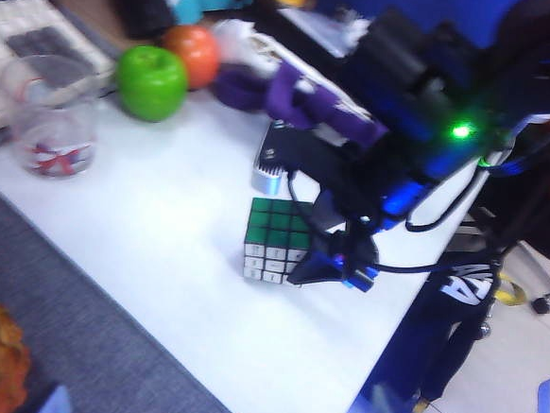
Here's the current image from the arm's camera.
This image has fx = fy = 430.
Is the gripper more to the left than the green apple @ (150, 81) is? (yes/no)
no

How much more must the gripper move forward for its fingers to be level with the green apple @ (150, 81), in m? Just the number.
0.411

